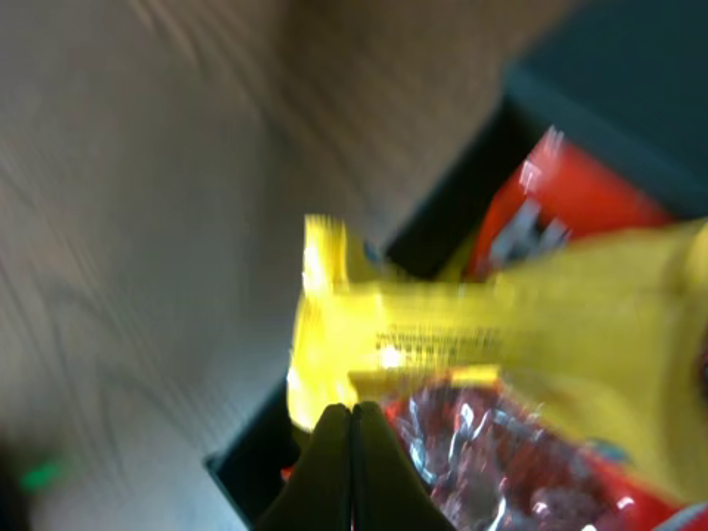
What's farther from the viewpoint: pixel (92, 112) or pixel (578, 316)?
pixel (92, 112)
Would pixel (462, 328) be more than 0.21 m from the camera in this shot?
nope
Order pixel (22, 283) and pixel (193, 49) by distance to the camera: which is closest?
pixel (193, 49)
From the camera, how far is pixel (140, 40)? (Unit: m)
0.344 m
